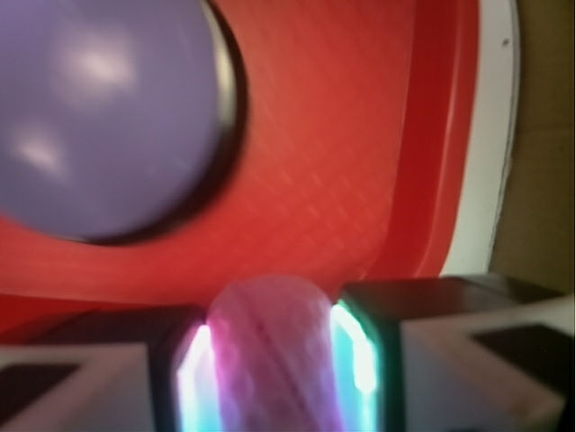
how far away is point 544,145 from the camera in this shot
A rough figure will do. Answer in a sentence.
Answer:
From where the picture was taken, point 544,145 is about 12 cm away.
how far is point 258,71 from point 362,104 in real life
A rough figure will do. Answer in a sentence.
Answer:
The distance of point 362,104 from point 258,71 is about 4 cm.
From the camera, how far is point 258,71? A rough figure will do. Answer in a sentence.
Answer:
In this image, the depth of point 258,71 is roughly 10 cm.
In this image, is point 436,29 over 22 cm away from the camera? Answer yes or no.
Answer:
No
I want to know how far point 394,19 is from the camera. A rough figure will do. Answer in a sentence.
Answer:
Along the camera's viewing axis, point 394,19 is 11 cm out.
